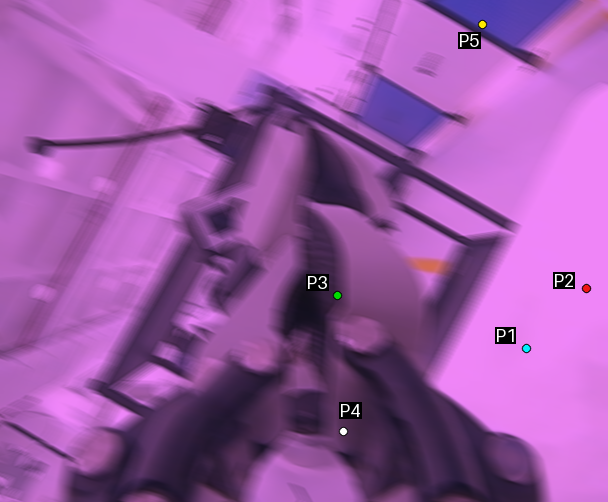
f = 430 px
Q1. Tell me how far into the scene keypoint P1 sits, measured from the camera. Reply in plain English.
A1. The distance from the camera to keypoint P1 is 417 mm.

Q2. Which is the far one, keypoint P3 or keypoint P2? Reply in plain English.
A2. Between keypoint P3 and keypoint P2, the more distant from the lens is keypoint P2.

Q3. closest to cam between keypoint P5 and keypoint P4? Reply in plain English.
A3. In this photo, of keypoint P5 and keypoint P4, the one closer to the camera is keypoint P4.

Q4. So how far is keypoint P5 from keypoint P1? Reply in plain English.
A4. Straight-line distance, keypoint P5 to keypoint P1: 2907 mm.

